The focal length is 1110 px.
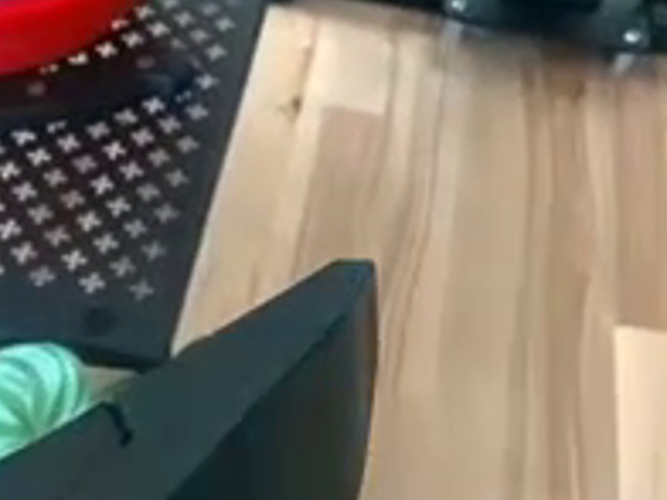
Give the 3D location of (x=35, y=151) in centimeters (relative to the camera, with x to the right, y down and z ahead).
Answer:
(-10.2, -3.6, 41.3)

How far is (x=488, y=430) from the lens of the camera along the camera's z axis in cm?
51.4

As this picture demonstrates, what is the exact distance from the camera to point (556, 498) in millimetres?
498

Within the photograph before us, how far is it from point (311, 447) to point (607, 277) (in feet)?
1.643

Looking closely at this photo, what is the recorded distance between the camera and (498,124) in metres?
0.621

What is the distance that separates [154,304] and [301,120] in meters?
0.247

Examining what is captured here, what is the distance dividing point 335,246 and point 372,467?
0.118 meters

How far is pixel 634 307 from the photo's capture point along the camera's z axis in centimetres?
55.7

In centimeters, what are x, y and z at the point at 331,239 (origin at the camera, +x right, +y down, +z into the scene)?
(0.1, -0.6, 56.8)

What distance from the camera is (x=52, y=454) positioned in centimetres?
7.6

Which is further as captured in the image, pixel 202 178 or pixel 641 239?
pixel 641 239

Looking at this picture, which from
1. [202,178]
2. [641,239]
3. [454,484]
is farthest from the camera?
[641,239]

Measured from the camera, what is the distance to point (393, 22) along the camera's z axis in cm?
66.0

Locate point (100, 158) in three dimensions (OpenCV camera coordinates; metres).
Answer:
(-0.080, -0.033, 0.412)

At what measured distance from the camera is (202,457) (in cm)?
7.3

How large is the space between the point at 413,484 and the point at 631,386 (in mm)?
119

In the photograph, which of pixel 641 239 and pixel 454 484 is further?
pixel 641 239

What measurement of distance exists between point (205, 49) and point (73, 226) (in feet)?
0.302

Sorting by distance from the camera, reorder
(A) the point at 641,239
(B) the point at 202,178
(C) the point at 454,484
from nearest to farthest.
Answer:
(B) the point at 202,178, (C) the point at 454,484, (A) the point at 641,239

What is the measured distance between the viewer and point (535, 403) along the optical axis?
0.523 meters

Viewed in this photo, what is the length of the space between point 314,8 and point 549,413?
284mm

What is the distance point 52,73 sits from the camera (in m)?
0.423
